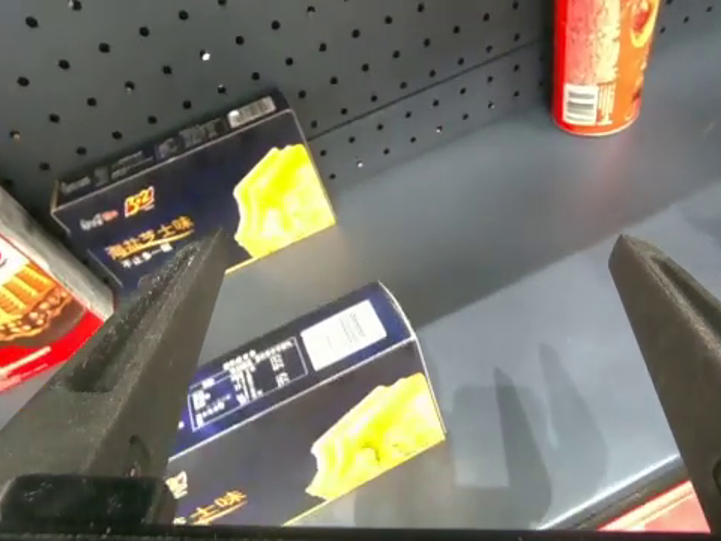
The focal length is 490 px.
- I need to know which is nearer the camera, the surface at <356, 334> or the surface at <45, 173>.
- The surface at <356, 334>.
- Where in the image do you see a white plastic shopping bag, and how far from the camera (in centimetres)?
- White plastic shopping bag not found.
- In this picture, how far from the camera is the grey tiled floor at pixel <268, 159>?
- No grey tiled floor in view.
